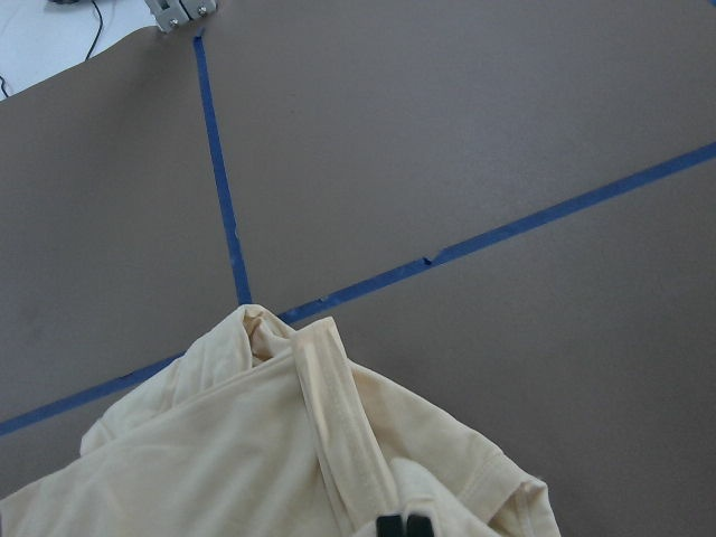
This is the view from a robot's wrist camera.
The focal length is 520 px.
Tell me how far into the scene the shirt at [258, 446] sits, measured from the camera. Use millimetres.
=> The shirt at [258, 446] sits about 276 mm away.
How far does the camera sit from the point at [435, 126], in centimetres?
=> Close to 39 cm.
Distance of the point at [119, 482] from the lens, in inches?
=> That's 11 in.
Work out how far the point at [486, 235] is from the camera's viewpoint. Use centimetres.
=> Maybe 34 cm.
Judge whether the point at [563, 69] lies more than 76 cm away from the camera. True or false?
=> False
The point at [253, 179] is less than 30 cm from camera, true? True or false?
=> False
